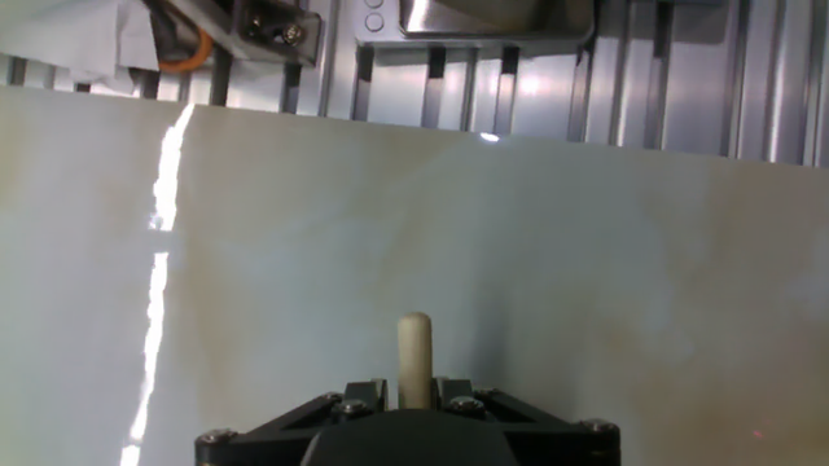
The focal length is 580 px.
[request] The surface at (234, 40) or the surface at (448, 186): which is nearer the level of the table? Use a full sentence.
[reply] Of the surface at (234, 40) and the surface at (448, 186), the surface at (448, 186) is lower.
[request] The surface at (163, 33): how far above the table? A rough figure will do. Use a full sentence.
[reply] Measured up from the table, the surface at (163, 33) is at 0.03 m.
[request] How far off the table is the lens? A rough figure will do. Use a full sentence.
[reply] The lens's height over the table is 0.31 m.
